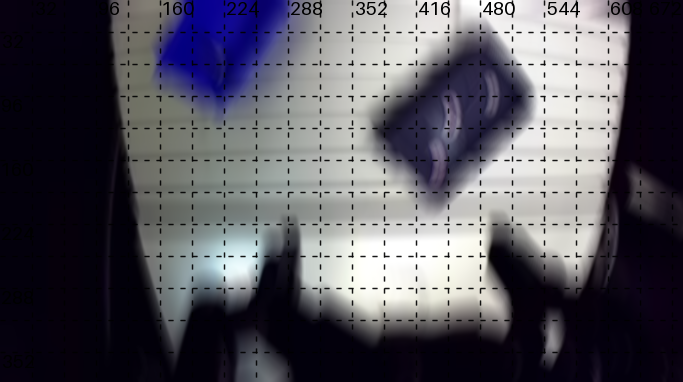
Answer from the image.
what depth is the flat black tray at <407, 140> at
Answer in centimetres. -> ~51.9 cm
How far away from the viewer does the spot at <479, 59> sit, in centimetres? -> ~47.7 cm
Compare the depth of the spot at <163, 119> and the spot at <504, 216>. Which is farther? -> the spot at <504, 216>
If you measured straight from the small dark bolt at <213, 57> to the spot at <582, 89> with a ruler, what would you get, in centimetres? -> ~54.7 cm
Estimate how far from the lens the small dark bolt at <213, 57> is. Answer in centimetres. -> ~45.5 cm
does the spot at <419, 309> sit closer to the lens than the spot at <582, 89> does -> no
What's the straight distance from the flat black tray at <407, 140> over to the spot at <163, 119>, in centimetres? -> ~33.6 cm
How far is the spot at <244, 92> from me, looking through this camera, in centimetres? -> ~49.0 cm
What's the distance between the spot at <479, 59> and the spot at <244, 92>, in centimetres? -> ~31.8 cm
